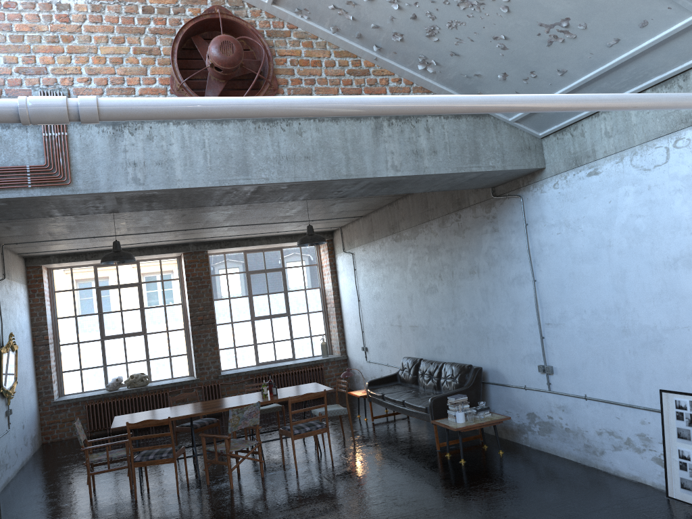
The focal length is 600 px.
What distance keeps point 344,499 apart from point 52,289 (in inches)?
379

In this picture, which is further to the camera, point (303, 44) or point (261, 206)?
point (261, 206)

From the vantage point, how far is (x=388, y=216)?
37.4 feet

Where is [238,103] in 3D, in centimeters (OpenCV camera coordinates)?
(-47, -68, 260)

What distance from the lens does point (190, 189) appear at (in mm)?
5737

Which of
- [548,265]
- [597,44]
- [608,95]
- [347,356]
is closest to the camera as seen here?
[608,95]

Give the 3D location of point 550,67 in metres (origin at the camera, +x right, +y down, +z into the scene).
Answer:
(1.93, -1.81, 5.67)

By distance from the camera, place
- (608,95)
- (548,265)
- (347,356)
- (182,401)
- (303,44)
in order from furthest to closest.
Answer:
(347,356)
(182,401)
(548,265)
(303,44)
(608,95)

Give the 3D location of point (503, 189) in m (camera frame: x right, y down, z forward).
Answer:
(2.05, -0.91, 7.80)

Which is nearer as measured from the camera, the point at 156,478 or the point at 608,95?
the point at 608,95

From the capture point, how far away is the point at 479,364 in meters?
8.79

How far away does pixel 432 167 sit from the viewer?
6.49 metres

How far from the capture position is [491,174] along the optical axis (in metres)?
6.97

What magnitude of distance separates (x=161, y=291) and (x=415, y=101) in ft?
40.6

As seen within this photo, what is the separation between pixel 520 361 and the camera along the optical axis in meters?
7.82

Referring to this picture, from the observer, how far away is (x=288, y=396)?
8751mm

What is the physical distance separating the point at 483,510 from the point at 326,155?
12.6 ft

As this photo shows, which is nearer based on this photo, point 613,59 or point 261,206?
point 613,59

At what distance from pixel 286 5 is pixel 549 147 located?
10.8 feet

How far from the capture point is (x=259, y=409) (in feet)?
25.9

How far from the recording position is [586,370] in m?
6.63

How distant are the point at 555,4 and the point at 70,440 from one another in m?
12.1

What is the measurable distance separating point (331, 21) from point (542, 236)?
344 centimetres
